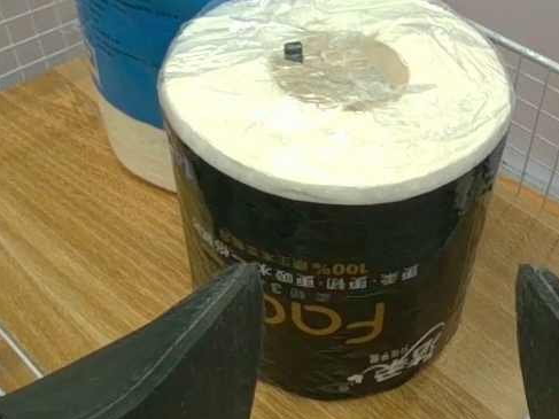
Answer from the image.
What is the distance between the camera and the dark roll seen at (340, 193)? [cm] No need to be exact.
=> about 18 centimetres
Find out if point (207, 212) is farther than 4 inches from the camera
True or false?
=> true
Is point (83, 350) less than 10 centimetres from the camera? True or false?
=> false
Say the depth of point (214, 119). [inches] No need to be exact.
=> about 8 inches
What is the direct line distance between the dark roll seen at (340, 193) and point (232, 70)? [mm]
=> about 52 millimetres
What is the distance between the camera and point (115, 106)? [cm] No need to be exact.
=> about 30 centimetres
